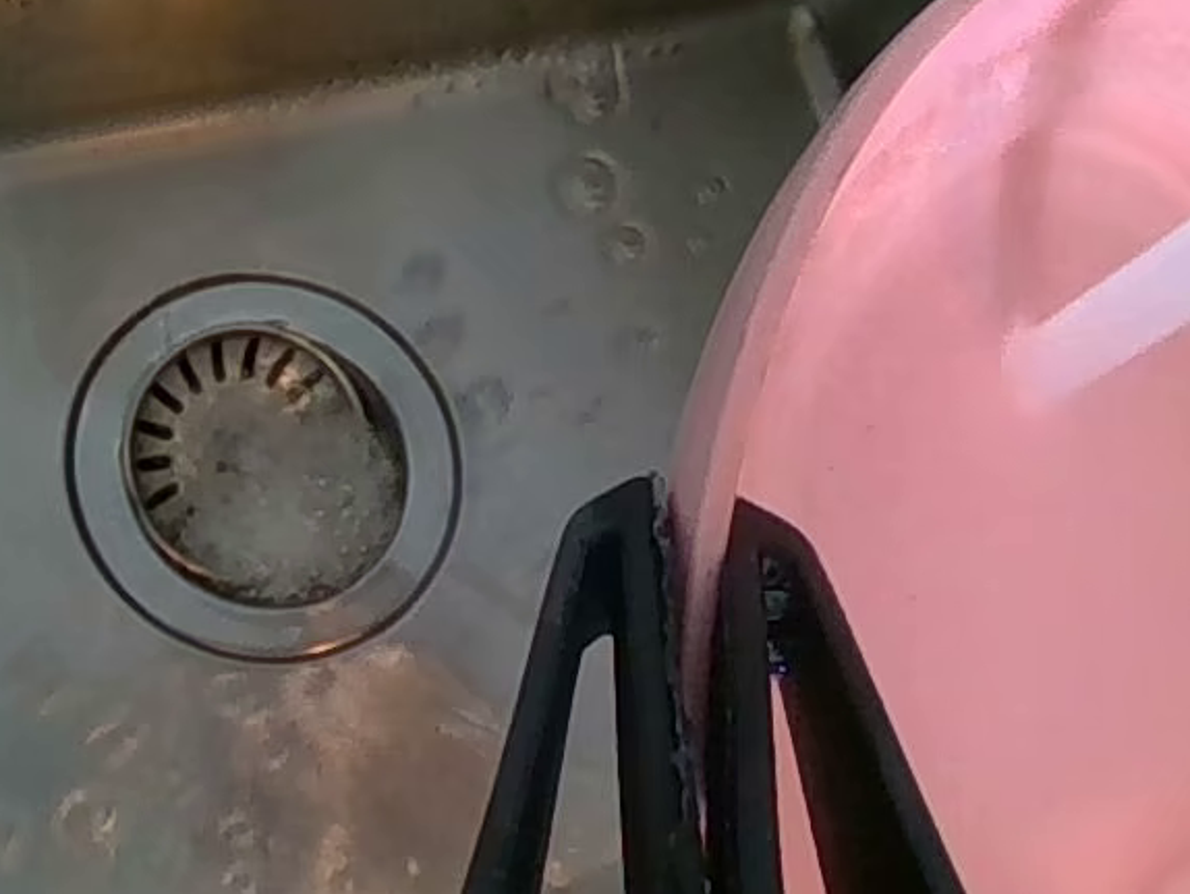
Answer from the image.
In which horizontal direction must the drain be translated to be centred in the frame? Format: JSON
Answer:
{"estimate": "right"}
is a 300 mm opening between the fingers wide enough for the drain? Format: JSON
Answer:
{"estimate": true}
